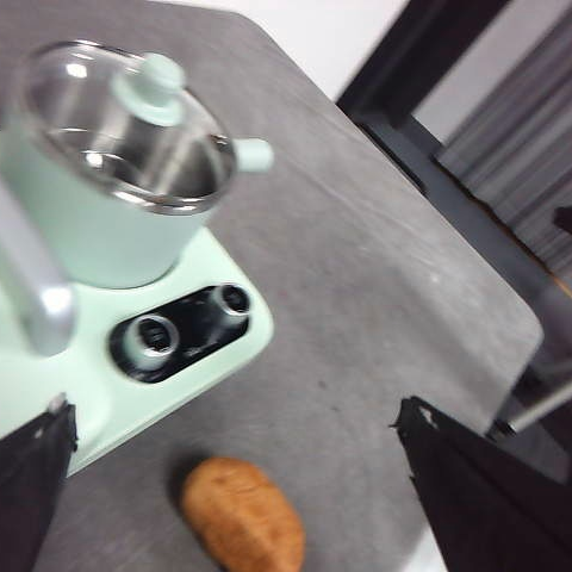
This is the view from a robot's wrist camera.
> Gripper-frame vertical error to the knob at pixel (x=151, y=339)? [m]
0.089 down
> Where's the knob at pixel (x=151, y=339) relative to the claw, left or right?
left
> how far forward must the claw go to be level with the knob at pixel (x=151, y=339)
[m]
0.222
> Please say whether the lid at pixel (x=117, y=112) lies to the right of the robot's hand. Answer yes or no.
no
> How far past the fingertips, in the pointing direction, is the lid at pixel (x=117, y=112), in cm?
26.6
